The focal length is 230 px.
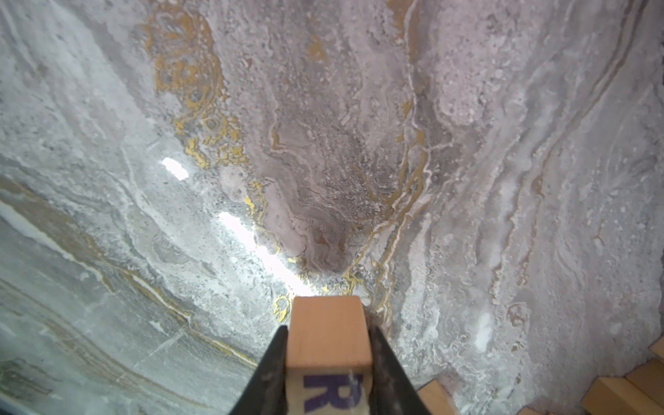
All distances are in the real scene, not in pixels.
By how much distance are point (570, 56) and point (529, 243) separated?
0.311 feet

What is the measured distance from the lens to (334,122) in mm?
108

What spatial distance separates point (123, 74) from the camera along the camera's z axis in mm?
92

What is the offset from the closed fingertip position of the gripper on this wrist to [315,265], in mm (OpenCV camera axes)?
(-8, -19, 33)

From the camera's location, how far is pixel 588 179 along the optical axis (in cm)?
13.5

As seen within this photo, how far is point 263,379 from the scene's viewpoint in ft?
0.220

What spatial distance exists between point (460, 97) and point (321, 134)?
0.225 ft

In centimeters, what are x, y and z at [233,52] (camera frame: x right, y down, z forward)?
(-3.9, -5.8, 9.5)

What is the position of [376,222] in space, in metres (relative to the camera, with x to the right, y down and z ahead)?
(0.025, 0.009, 0.126)

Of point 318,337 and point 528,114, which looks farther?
point 528,114

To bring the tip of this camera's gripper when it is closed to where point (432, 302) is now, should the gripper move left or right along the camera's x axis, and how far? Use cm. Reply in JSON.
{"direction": "right", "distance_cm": 6.5}

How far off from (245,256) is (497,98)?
5.78 inches

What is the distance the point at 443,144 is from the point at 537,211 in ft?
0.246

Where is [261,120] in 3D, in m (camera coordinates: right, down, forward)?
(-0.030, -0.035, 0.104)

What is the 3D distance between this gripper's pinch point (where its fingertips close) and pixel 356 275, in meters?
0.043

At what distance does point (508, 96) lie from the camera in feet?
0.376

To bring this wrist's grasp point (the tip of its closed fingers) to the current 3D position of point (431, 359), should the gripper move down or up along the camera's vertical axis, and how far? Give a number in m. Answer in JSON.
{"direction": "down", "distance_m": 0.051}

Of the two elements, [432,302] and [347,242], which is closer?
[347,242]

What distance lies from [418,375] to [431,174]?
5.34 inches

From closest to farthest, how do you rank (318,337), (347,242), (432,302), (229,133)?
1. (318,337)
2. (229,133)
3. (347,242)
4. (432,302)

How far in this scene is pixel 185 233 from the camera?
0.375 feet

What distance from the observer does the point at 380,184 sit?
120mm

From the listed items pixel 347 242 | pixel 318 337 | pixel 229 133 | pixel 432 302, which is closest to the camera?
pixel 318 337

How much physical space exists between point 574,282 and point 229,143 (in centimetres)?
23.1

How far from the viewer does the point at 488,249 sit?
0.461 ft

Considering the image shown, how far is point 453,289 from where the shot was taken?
14.6 centimetres

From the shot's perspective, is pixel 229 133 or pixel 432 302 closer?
pixel 229 133
